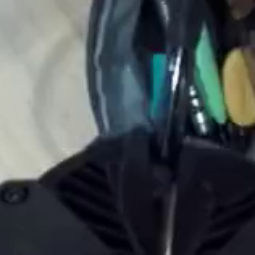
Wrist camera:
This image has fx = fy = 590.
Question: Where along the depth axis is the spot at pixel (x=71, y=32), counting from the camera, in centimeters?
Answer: 34.1 cm

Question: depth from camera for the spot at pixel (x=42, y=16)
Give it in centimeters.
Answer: 34.1 cm

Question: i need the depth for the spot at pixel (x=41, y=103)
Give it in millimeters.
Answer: 356 mm

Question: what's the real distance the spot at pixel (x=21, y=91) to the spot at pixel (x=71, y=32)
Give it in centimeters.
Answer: 4.7 cm

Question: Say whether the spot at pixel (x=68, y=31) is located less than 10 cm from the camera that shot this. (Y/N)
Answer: N

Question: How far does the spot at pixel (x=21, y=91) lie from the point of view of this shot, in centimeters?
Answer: 35.6 cm

